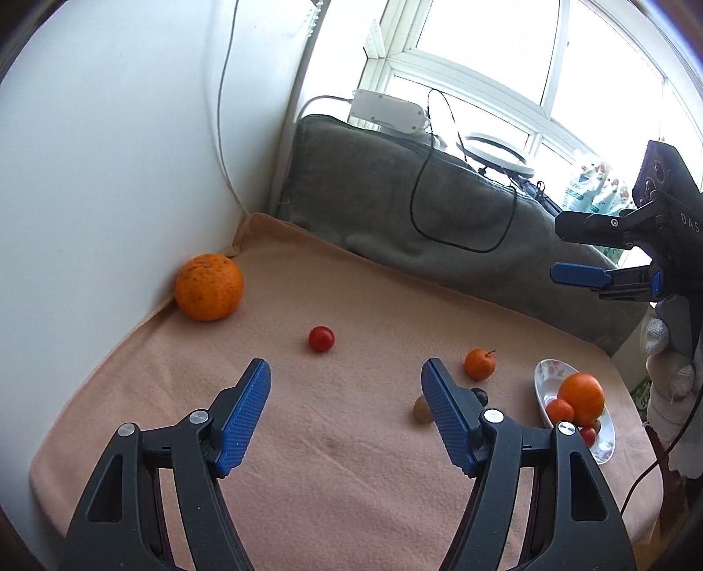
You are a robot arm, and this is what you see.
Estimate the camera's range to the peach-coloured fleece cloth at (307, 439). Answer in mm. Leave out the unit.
176

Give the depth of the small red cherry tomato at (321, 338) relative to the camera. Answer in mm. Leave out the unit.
250

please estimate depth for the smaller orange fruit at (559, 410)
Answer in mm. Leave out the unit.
211

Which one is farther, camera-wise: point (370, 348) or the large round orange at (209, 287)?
point (370, 348)

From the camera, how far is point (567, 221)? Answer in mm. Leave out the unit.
113

